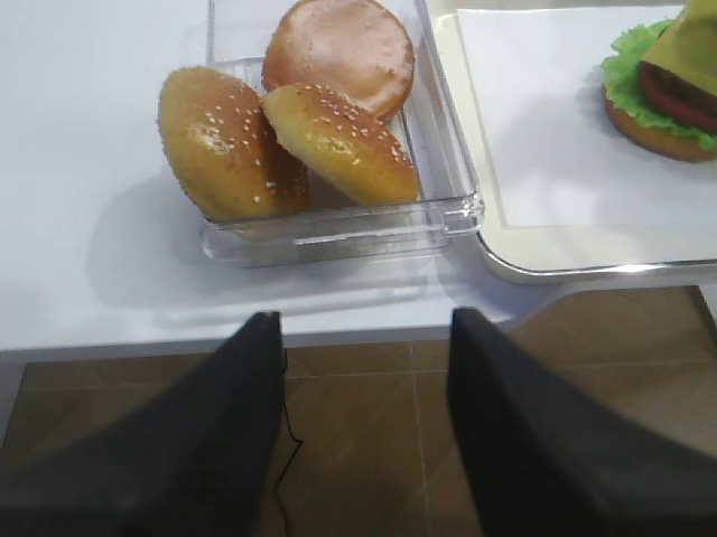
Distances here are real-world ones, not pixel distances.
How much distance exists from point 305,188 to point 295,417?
815mm

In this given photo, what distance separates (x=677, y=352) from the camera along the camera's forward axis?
108.5cm

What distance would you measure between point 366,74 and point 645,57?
0.177 meters

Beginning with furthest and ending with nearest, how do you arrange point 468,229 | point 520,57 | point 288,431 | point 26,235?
point 288,431, point 520,57, point 26,235, point 468,229

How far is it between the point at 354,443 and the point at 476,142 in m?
0.762

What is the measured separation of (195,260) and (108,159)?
0.101 meters

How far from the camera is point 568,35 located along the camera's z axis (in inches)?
16.63

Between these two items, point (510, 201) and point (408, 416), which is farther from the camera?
point (408, 416)

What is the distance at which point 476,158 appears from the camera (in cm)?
34.2

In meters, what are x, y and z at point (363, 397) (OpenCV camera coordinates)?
(0.007, 0.291, 1.035)

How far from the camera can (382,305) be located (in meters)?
0.279

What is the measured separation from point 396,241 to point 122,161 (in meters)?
0.183

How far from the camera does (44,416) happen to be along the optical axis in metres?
1.021

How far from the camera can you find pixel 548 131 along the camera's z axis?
0.359 m

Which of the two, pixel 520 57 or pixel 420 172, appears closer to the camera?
pixel 420 172

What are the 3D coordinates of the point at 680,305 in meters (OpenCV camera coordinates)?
(0.669, 0.131, 1.154)

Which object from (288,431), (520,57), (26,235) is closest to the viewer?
(26,235)

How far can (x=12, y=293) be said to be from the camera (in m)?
0.285

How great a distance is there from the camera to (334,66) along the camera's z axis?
0.340 m

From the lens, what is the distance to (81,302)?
0.925ft

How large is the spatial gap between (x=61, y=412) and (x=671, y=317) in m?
1.209

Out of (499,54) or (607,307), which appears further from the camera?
(607,307)

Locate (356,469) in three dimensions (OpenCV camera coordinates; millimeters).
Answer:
(-5, 391, 953)
